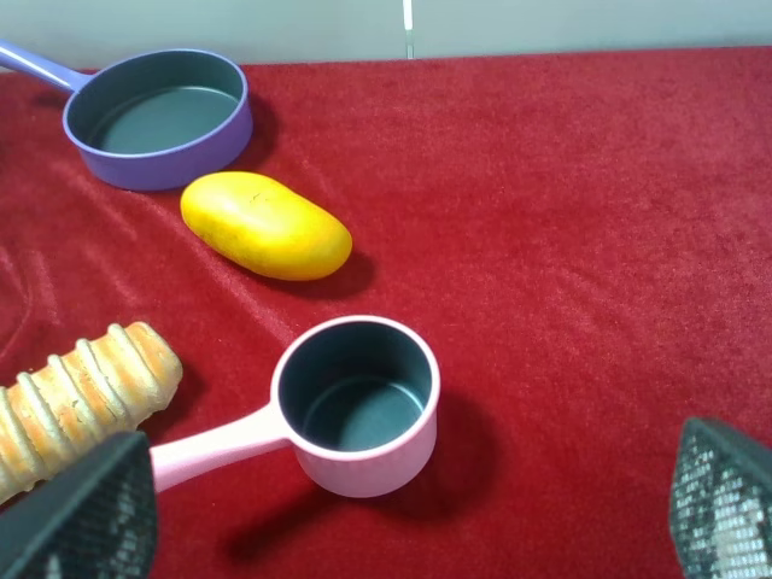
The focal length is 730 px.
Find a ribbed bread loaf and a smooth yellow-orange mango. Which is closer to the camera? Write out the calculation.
Ribbed bread loaf: at (79, 404), depth ≈ 40.4 cm
Smooth yellow-orange mango: at (267, 227), depth ≈ 46.2 cm
Depths: 40.4 < 46.2
Answer: ribbed bread loaf
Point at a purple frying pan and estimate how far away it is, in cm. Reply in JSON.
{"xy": [157, 117], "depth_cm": 62.0}
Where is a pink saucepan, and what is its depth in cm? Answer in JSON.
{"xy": [356, 404], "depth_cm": 43.1}
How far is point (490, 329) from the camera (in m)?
0.464
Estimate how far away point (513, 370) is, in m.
0.444
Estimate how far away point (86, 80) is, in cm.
60.1
